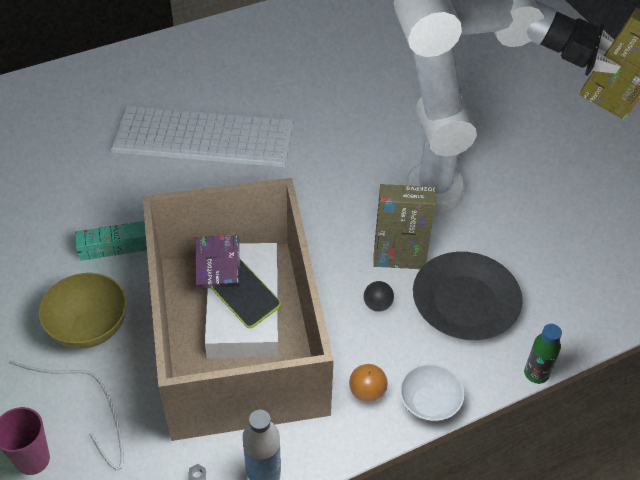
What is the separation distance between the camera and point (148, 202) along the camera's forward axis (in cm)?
155.6

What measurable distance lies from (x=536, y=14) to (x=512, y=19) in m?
0.043

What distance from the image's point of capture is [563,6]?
7.236 feet

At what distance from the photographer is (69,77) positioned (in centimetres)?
201.3

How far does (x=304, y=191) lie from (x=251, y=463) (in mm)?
630

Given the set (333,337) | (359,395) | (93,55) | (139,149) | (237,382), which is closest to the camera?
(237,382)

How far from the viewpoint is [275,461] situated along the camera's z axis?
1356 millimetres

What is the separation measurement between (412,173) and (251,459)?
703 millimetres

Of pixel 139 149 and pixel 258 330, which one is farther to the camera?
pixel 139 149

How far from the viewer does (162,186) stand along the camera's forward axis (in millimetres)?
1810

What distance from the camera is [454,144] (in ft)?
5.388

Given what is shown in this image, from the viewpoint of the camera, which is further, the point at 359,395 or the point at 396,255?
the point at 396,255

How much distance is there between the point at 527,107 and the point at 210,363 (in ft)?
2.990

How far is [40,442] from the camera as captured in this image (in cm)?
136.2

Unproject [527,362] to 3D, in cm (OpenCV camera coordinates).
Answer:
(34.8, 20.5, 152.8)

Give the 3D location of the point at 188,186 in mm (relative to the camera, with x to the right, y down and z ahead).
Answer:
(-261, -106, 1811)

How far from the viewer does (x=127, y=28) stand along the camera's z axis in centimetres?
289.3
